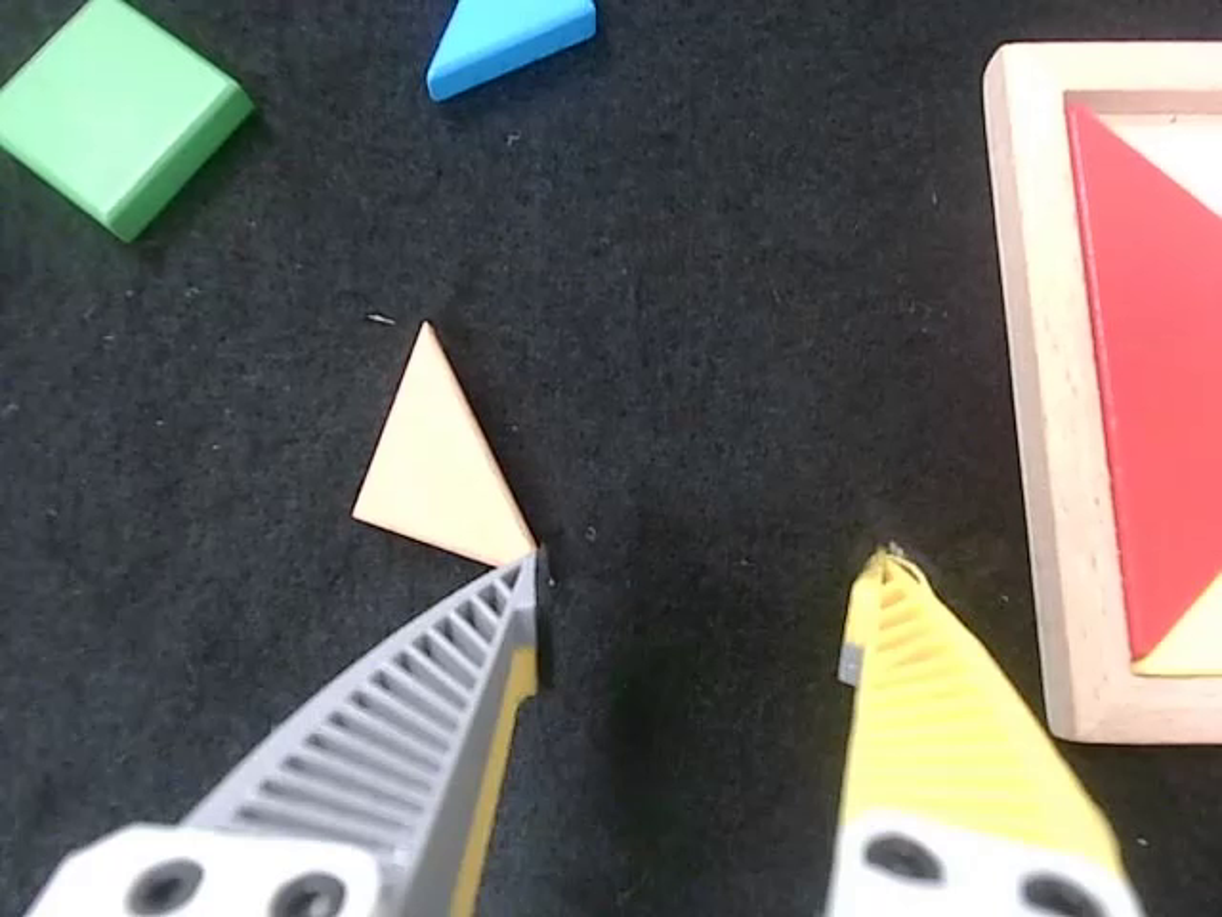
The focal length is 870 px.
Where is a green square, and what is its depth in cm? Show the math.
Pixel: (119, 111)
Edge pixels: (43, 46), (190, 180)
Size in the image = sqrt((190 - 43)^2 + (180 - 46)^2) = 199 px
Physical size: about 3.7 cm
Depth = focal length * physical size / size in the image = 870 * 3.7 / 199 = 16.2 cm
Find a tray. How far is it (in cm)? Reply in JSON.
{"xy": [1041, 383], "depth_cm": 14.4}
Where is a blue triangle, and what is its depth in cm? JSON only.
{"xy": [510, 39], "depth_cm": 16.0}
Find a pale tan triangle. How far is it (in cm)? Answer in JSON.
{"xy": [440, 469], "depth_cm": 14.1}
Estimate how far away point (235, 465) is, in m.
0.150
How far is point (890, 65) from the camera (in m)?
0.163
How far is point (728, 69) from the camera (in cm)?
16.3
